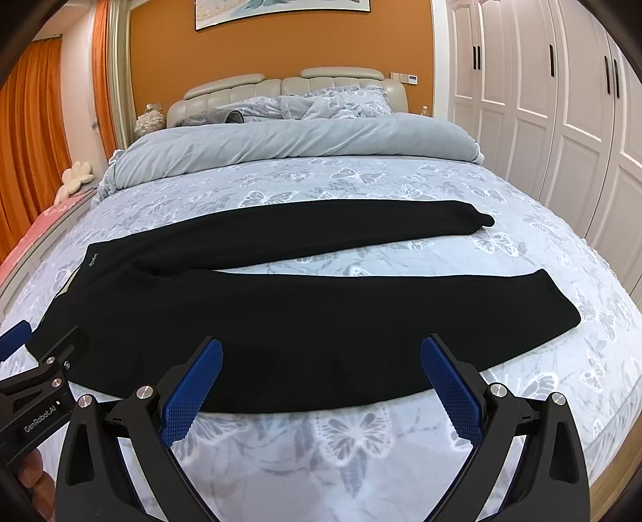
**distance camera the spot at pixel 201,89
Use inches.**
~53.5in.

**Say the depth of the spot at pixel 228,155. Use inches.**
~33.1in.

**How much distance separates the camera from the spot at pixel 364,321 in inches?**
~10.3in.

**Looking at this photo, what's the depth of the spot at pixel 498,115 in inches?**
~45.8in.

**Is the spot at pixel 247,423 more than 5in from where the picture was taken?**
Yep.

